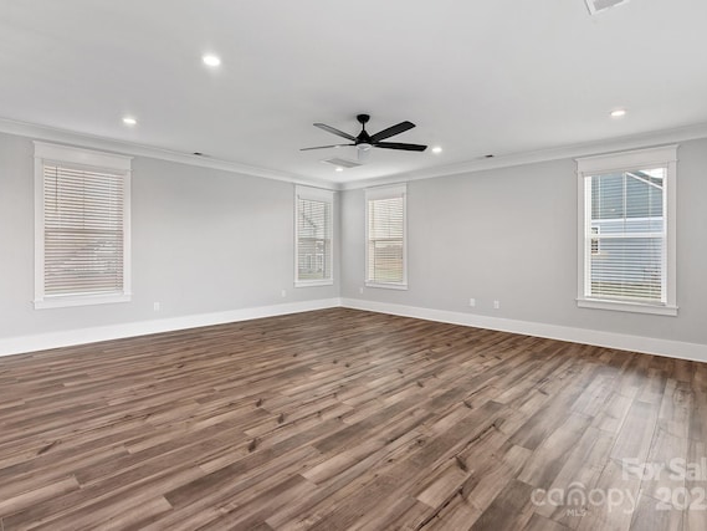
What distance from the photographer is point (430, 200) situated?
6.81 metres

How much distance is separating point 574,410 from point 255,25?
3.64 metres

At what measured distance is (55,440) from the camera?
245cm

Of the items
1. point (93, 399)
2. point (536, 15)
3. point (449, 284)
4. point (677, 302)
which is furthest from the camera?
point (449, 284)

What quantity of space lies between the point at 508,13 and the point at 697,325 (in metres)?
4.30

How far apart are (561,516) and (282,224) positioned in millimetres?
6288

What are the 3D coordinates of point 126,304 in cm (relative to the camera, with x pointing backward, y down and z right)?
(-535, 54, -323)

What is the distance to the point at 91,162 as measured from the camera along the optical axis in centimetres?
499

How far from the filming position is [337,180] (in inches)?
311

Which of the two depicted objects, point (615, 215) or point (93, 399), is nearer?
point (93, 399)

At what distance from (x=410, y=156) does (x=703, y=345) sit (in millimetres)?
4315

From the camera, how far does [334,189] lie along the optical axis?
8.15 m

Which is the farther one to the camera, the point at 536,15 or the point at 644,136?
the point at 644,136

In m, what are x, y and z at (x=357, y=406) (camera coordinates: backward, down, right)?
(-3.00, 1.11, 0.03)

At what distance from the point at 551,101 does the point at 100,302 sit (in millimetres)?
5934

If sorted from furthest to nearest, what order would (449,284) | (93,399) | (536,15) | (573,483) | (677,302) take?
(449,284)
(677,302)
(93,399)
(536,15)
(573,483)

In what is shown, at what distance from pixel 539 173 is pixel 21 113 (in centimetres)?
653

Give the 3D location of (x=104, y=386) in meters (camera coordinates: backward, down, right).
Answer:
(-3.45, 1.10, -2.28)

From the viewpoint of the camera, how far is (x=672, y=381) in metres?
3.66

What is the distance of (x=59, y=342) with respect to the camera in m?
4.79

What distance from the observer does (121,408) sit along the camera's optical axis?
2.96 m

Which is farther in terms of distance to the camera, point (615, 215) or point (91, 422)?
point (615, 215)

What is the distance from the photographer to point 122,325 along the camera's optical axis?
209 inches
